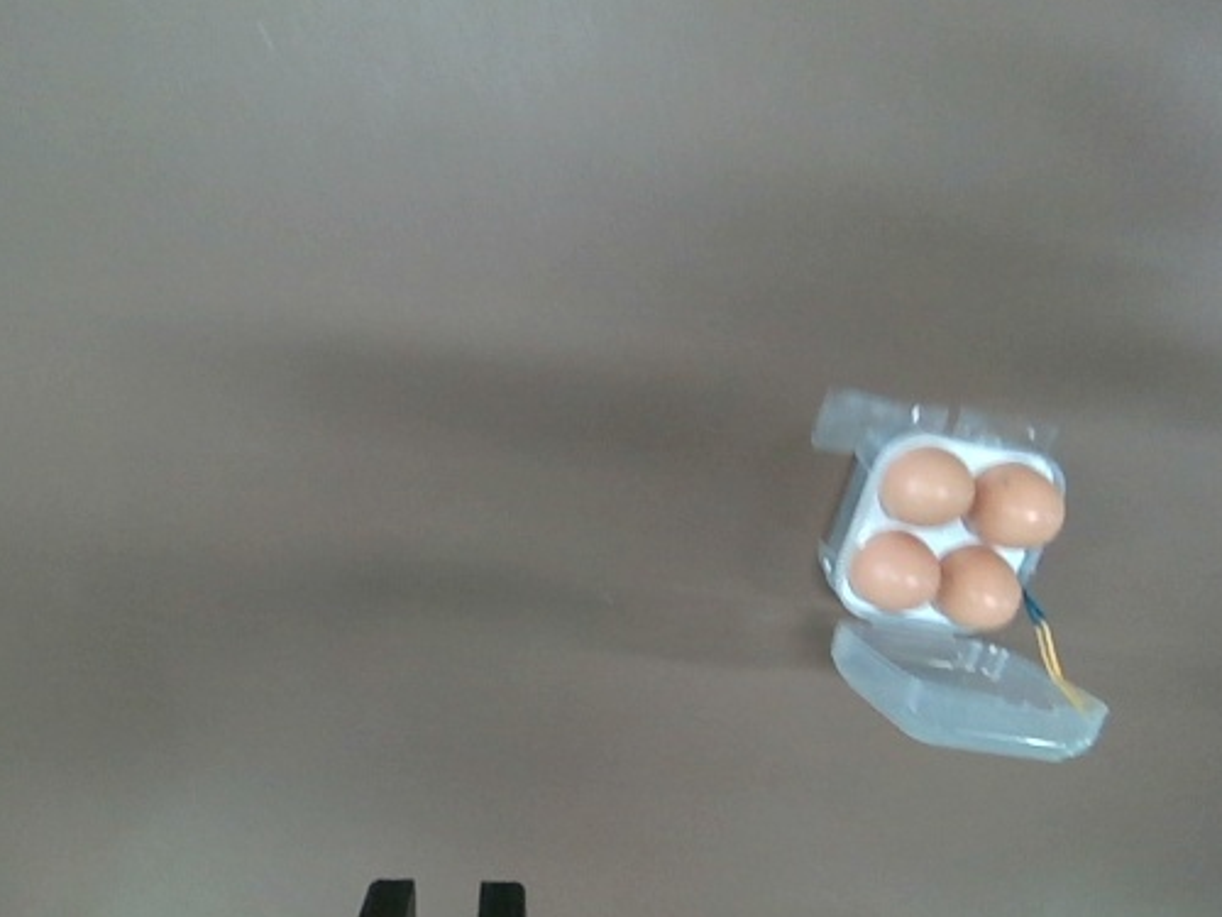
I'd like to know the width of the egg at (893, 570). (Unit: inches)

1.6

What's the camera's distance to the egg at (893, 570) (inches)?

18.9

